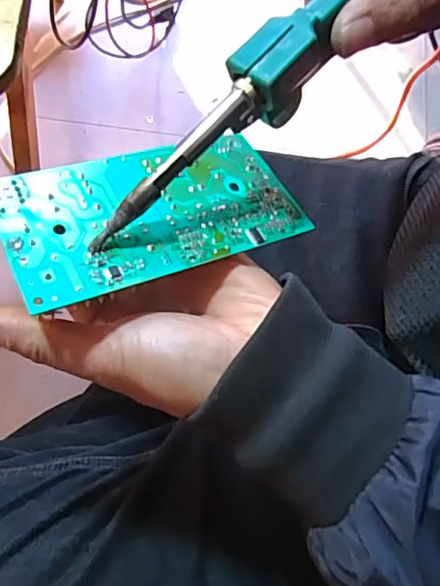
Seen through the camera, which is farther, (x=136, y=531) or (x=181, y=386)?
(x=136, y=531)

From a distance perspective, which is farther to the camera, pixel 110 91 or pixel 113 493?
pixel 110 91

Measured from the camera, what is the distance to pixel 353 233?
415 millimetres

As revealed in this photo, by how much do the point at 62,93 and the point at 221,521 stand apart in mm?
770

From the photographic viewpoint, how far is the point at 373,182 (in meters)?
0.44

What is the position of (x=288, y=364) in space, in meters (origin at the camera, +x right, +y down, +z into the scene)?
(0.027, 0.028, 0.242)

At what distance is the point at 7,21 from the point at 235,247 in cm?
19.7

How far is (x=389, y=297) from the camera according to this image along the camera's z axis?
0.35 m

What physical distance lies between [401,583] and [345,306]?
19.0 cm

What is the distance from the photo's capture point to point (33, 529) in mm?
327

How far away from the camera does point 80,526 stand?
1.098 feet

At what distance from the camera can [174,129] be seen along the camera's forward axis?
0.90 meters

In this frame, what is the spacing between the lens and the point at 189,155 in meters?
0.24

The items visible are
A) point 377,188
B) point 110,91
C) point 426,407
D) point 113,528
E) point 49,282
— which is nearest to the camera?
point 49,282

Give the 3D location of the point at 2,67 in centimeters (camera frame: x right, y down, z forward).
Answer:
(-12.6, -13.1, 30.3)

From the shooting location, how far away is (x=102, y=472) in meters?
0.37

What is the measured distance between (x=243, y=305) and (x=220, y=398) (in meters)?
0.05

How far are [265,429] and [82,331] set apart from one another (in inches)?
3.43

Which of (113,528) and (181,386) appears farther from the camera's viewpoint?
(113,528)

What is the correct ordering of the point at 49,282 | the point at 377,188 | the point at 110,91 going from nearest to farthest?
the point at 49,282
the point at 377,188
the point at 110,91

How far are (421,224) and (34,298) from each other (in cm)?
24.8

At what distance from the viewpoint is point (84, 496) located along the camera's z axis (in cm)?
34.9

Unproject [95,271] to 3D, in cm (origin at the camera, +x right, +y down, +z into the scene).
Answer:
(-5.3, -0.9, 23.4)
